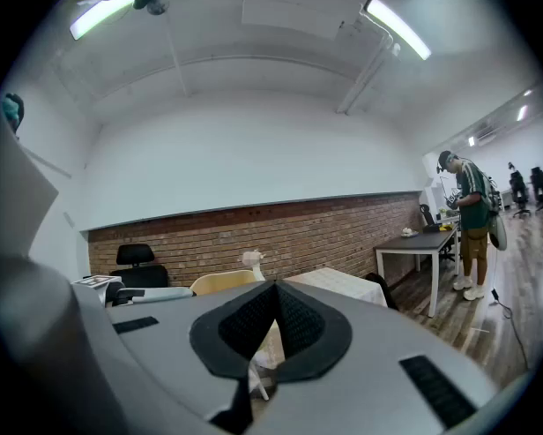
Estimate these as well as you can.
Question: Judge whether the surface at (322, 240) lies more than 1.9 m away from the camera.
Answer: nope

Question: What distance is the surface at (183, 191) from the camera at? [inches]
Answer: 44.4 in

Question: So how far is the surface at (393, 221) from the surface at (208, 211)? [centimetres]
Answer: 251.2 cm

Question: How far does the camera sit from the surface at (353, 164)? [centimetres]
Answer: 148.8 cm

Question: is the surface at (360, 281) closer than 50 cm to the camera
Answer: nope

